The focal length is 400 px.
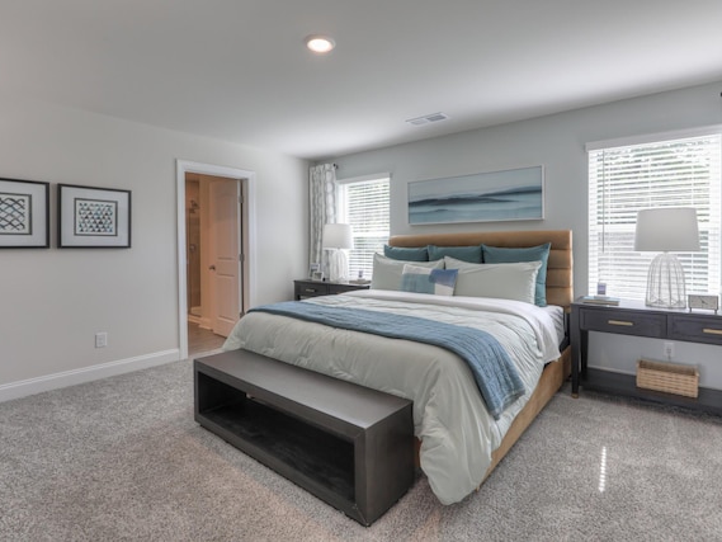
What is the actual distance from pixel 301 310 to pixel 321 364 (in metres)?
0.62

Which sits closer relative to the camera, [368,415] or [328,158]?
[368,415]

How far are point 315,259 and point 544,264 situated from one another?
122 inches

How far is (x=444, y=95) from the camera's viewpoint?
3.21m

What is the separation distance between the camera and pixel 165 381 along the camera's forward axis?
3.63 meters

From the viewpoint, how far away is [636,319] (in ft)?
9.09

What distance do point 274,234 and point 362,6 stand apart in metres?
3.45

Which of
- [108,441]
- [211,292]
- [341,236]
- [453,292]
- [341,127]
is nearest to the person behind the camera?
[108,441]

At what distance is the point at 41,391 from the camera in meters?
3.41

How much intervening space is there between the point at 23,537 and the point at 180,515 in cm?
60

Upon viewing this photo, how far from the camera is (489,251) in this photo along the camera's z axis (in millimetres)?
3657

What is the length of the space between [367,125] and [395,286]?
5.38ft

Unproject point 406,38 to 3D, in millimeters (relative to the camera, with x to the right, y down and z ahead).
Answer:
(275, -1379, 2350)

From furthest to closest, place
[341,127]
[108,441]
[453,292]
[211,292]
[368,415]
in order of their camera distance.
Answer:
[211,292], [341,127], [453,292], [108,441], [368,415]

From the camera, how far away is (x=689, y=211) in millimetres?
2666

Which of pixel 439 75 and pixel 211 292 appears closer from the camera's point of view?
pixel 439 75

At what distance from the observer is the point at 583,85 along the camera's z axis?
298 cm

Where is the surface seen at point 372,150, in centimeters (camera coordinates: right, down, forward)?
(15, -151, 499)

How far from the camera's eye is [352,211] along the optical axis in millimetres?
5365

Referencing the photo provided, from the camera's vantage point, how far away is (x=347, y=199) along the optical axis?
5.40 meters

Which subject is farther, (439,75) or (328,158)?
(328,158)

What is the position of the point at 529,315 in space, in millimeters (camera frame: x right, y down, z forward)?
(1179, 310, 2721)

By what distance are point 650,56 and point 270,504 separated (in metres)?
3.46
